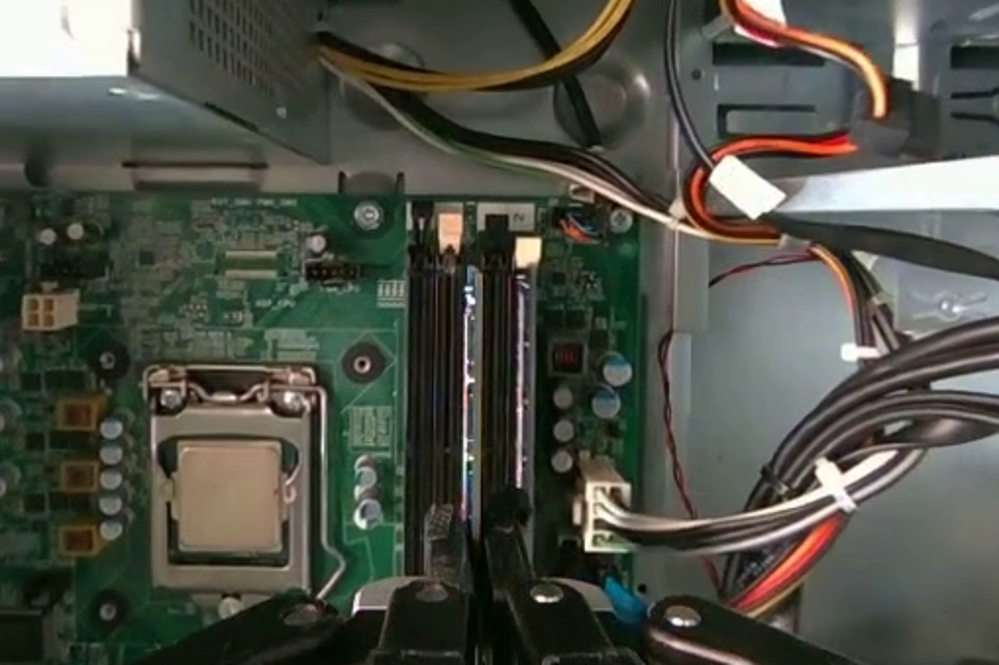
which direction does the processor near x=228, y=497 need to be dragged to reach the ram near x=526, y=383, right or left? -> right
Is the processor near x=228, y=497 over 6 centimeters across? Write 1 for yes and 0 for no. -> 0
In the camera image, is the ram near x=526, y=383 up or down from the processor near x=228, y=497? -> up
